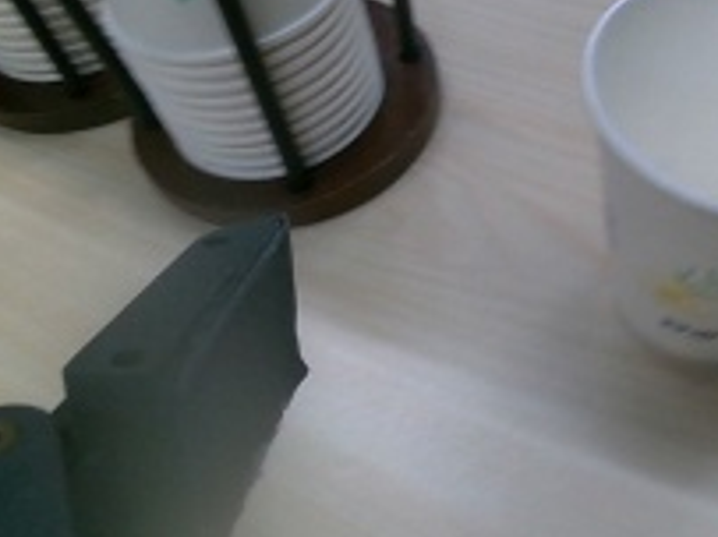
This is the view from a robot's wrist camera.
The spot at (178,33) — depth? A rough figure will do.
Estimated at 20 cm.
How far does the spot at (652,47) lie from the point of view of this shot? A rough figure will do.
Maybe 17 cm.
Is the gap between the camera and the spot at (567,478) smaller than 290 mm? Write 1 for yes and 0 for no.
1
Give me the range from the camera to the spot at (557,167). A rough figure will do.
Maybe 24 cm.
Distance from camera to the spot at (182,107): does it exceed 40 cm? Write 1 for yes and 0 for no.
0
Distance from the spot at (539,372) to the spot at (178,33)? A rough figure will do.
It's about 13 cm.
